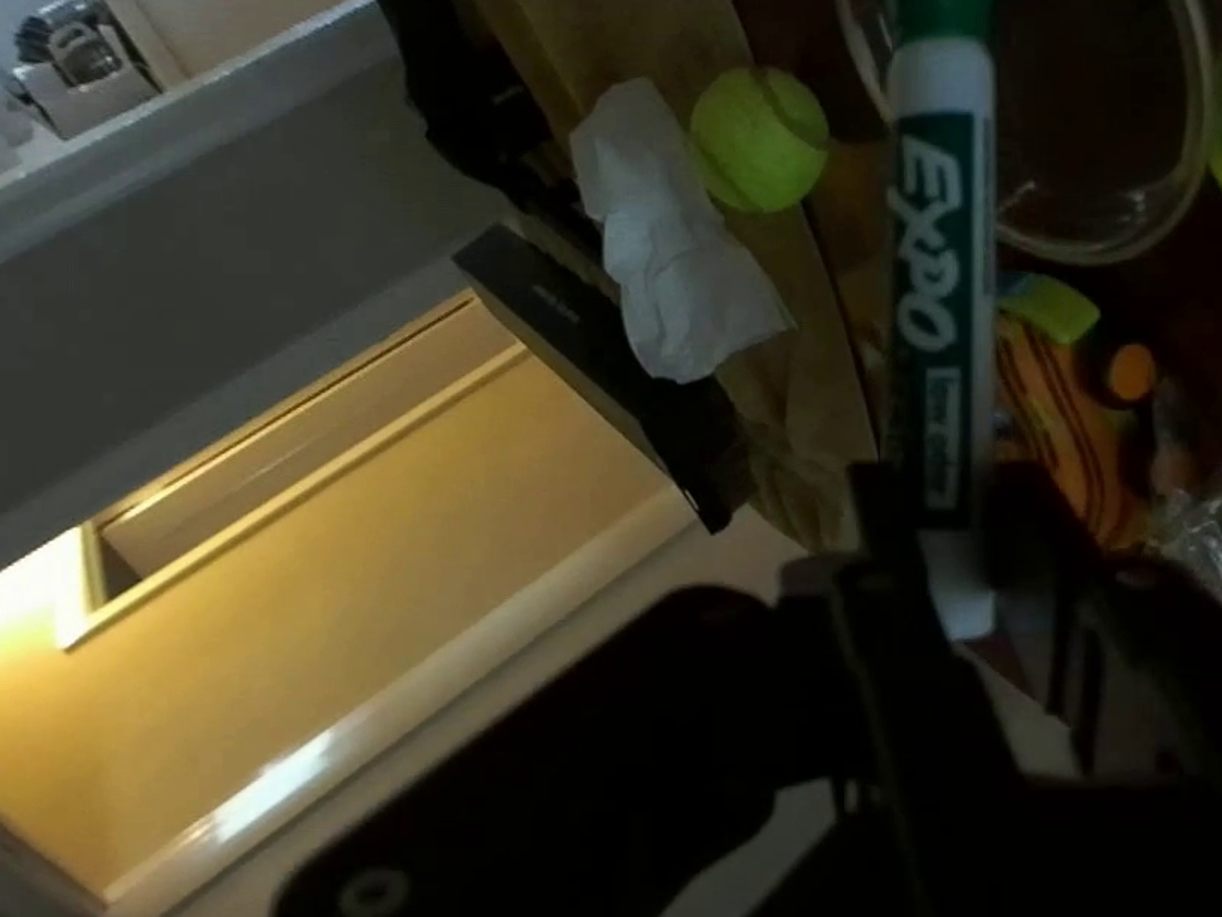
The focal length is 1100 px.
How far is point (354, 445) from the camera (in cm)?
382.9
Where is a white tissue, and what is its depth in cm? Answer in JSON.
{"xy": [705, 311], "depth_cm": 64.3}
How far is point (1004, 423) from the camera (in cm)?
41.2
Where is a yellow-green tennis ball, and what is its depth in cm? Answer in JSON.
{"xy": [758, 124], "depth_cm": 46.6}
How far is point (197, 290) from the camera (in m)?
1.917
